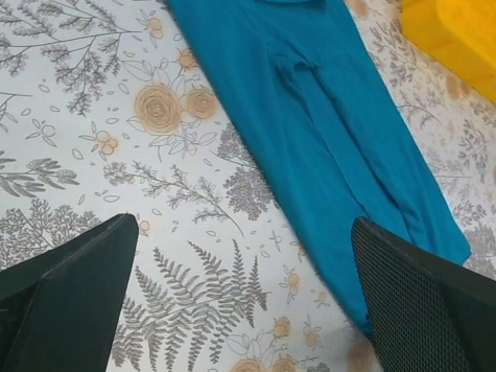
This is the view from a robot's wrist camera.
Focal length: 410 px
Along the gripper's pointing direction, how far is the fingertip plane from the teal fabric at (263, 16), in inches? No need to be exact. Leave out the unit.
11

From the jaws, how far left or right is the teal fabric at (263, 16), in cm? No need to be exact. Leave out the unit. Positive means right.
2

